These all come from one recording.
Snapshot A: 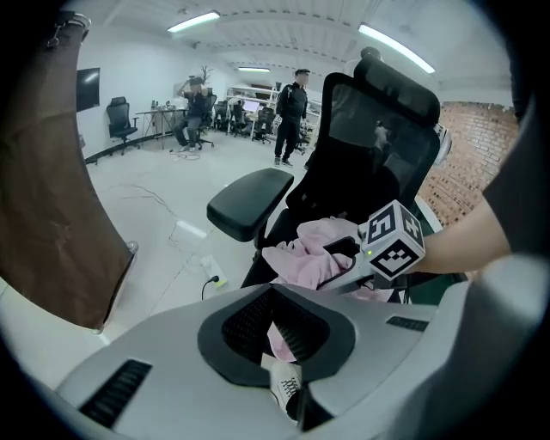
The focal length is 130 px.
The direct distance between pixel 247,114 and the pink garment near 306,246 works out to 16 ft.
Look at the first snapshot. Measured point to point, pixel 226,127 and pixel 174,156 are 11 ft apart.
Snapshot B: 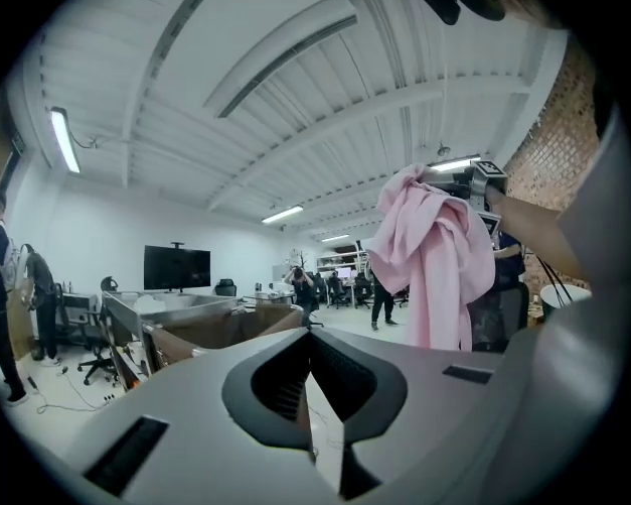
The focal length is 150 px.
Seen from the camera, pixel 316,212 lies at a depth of 15 ft.
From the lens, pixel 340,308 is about 15 ft away.
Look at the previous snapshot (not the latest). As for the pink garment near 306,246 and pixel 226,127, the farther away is pixel 226,127.
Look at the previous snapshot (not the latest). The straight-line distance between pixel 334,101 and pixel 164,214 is 4 ft.
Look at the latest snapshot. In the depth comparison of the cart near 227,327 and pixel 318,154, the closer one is the cart near 227,327.
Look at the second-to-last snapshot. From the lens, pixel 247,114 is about 12 ft away.
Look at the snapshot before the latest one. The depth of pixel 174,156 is 6 ft.
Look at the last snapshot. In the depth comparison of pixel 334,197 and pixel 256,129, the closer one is pixel 256,129.
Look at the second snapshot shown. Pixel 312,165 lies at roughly 8 ft from the camera.
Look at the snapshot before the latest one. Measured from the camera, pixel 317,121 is 13 ft away.
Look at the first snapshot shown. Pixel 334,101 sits 1 ft from the camera.
